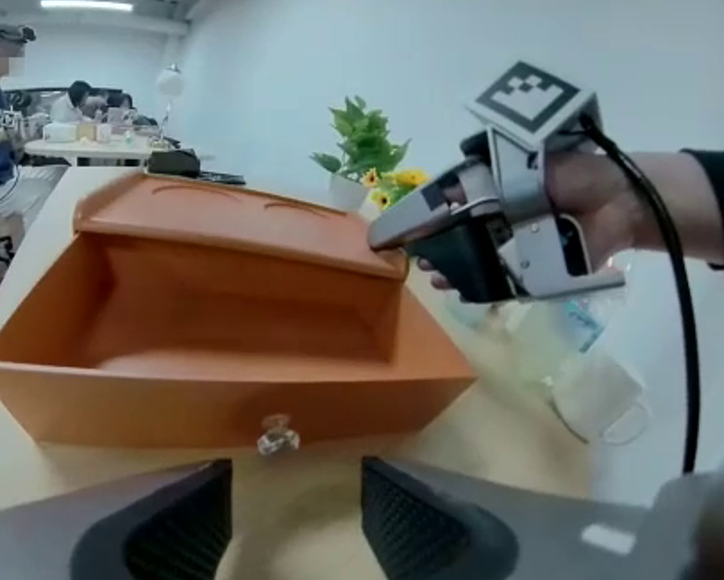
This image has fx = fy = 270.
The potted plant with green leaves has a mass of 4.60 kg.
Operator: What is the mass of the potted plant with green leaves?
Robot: The potted plant with green leaves has a mass of 4.60 kg.
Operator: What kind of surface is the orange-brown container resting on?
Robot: A light wood-coloured tabletop
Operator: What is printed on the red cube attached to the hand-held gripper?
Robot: The cube on the gripper isn't red; it is white with a black-and-white square marker pattern on it.
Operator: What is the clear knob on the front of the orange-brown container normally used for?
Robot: It is normally gripped to pull or open the thing it is attached to.
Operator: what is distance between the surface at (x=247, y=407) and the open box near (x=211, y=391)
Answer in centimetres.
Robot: ~2.2 centimetres.
